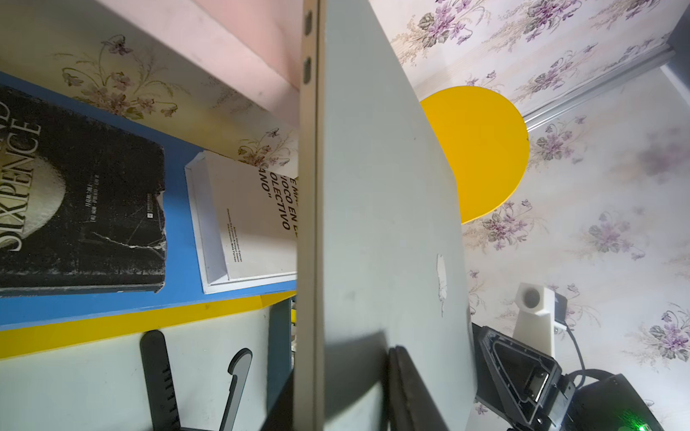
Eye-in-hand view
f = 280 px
> How far away does the black book at (58, 195) sit from the point where this was shot? (in cm)
Approx. 23.5 centimeters.
> Tell me how far it is between the black book at (58, 195) and pixel (552, 45). (in cm)
Approx. 74.7 centimeters.
> From the camera's point of view, which is nearer: pixel (137, 286) or pixel (537, 14)?
Pixel (137, 286).
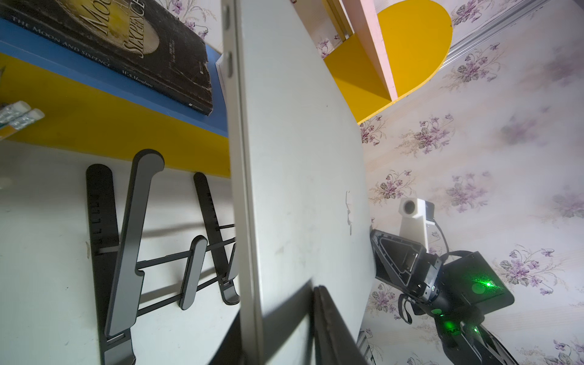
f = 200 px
> How far away does the laptop at (300, 158) sit from the point where this was shot? (in cm)
Approx. 9.2 centimeters.
> Tell me how far it is between the laptop at (300, 158) and pixel (469, 290). (in cm)
Approx. 36.8 centimeters.
> From the camera's point of view, which is nearer: pixel (67, 125) or pixel (528, 109)?
Pixel (67, 125).
